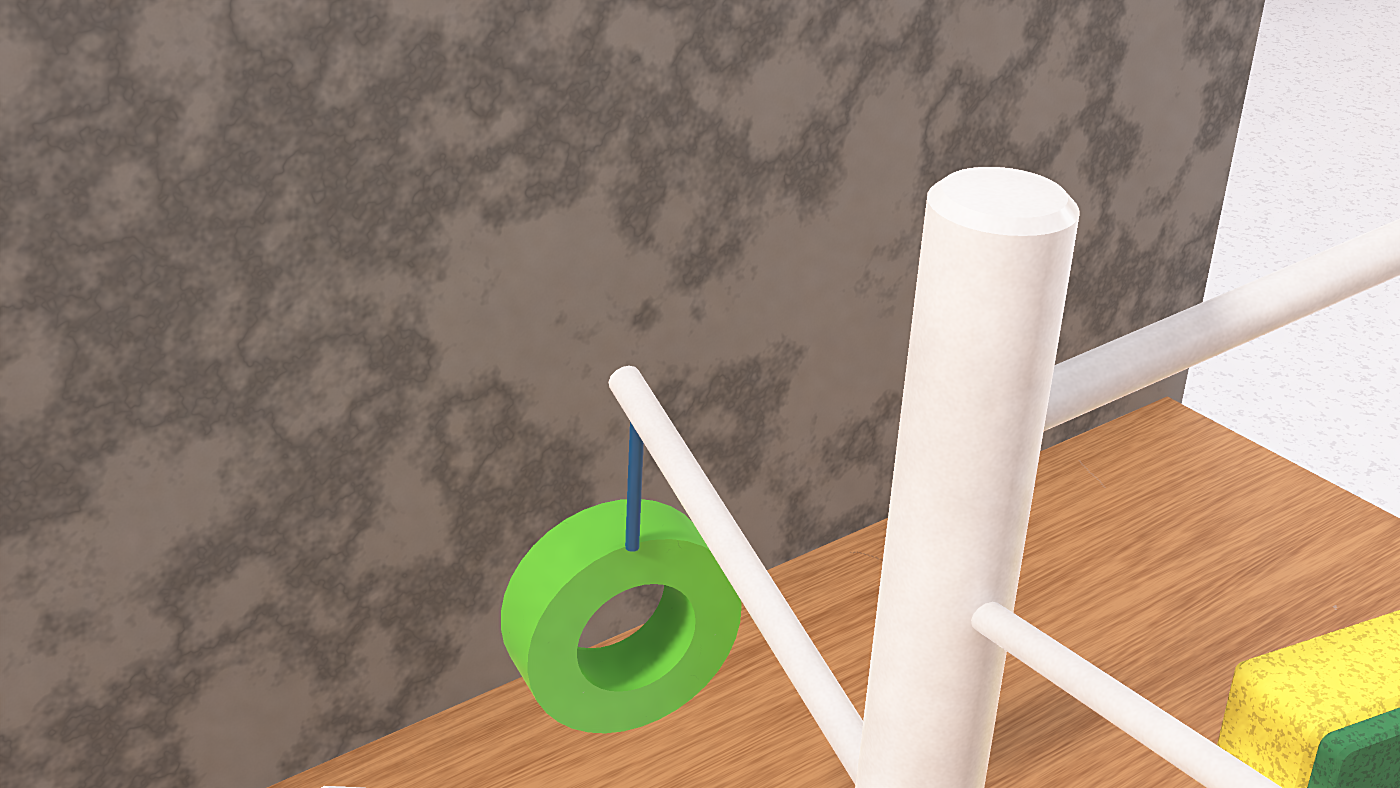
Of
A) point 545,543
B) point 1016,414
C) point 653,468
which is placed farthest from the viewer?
point 653,468

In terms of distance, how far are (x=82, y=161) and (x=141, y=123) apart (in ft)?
0.055

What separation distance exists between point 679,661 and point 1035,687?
19.9 centimetres

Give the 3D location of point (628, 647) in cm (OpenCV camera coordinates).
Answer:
(-1.9, 6.6, 48.5)

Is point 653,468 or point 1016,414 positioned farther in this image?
point 653,468

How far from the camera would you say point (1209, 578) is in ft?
2.273

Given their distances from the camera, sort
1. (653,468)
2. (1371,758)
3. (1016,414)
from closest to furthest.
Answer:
(1016,414)
(1371,758)
(653,468)

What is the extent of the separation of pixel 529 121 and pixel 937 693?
26.0 cm

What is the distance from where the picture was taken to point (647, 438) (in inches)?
16.46

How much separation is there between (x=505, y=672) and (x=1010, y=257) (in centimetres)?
37.4

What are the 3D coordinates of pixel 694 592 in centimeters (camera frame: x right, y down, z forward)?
(-0.1, 4.9, 46.5)

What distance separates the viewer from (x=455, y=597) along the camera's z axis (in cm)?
58.6

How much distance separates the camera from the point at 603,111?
0.541 m

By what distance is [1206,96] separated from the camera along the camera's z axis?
0.735 meters

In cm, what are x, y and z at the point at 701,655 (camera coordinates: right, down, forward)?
(0.0, 6.6, 47.6)

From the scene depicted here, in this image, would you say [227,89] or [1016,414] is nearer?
[1016,414]

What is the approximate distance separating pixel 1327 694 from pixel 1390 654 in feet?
0.070

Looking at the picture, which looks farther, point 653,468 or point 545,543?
point 653,468

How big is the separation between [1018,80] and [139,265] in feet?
1.064

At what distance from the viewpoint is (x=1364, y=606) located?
682 millimetres

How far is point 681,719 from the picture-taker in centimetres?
60.7

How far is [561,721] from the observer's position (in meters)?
0.466

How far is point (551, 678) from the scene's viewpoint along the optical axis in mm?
458
